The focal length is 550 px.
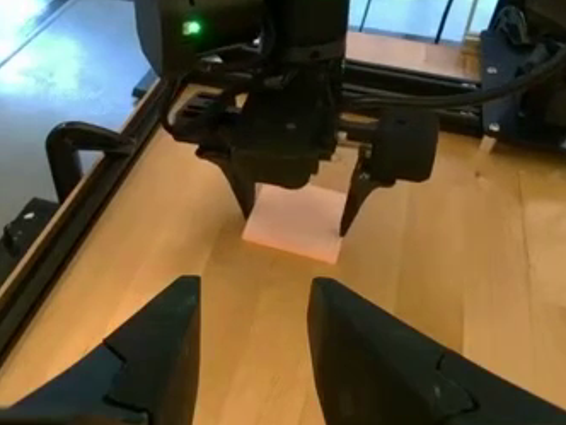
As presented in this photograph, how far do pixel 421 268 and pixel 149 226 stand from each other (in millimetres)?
216

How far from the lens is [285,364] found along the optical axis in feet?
1.207

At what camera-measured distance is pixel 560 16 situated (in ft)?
1.569

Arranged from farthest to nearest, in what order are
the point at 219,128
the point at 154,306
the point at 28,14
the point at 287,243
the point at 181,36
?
the point at 28,14 → the point at 287,243 → the point at 219,128 → the point at 181,36 → the point at 154,306

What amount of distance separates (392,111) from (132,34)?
7.050 feet

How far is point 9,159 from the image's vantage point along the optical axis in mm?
1677

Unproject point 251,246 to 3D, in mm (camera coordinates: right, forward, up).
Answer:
(-26, 438, -27)

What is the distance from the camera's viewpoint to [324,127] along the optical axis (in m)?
0.342

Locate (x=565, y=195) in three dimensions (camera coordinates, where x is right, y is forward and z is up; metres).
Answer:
(0.243, 0.519, 0.015)

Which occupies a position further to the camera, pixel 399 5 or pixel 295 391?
pixel 399 5

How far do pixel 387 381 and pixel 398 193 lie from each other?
437mm

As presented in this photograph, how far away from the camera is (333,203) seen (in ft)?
1.575

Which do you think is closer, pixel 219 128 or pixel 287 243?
pixel 219 128

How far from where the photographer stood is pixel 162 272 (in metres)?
0.410

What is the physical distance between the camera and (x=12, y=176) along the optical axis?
1.628 m

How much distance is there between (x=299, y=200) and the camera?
47.9 centimetres

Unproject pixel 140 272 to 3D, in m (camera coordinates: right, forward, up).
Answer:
(-0.108, 0.407, -0.045)

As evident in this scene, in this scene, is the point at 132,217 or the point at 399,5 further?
the point at 399,5

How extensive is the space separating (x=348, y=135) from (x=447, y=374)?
1.097ft

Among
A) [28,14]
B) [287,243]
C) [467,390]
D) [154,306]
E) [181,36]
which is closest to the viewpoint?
[467,390]

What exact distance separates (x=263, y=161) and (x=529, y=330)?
0.745ft

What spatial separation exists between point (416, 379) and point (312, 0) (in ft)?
0.983

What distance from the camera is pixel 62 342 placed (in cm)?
35.7
